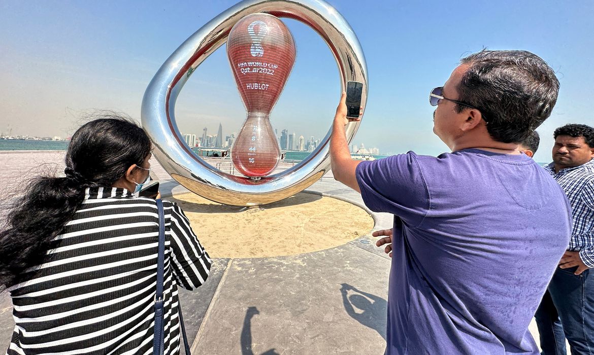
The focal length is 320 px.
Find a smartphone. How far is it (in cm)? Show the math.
Position in the image: (353, 98)
Edges: (352, 117), (355, 81)
Size in pixels = √((355 - 352)² + (117 - 81)²) = 36 px
Real size ≈ 12.3 cm
Depth = focal length · real size / size in pixels = 320 · 12.3 / 36 = 109.3 cm
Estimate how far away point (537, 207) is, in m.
0.71
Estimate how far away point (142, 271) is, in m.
0.81
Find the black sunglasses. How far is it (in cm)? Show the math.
Position in the image: (439, 96)
Edges: (429, 94), (479, 110)
Size in pixels = √((479 - 429)² + (110 - 94)²) = 52 px
Real size ≈ 14.8 cm
Depth = focal length · real size / size in pixels = 320 · 14.8 / 52 = 91.1 cm
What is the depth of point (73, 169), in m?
0.83
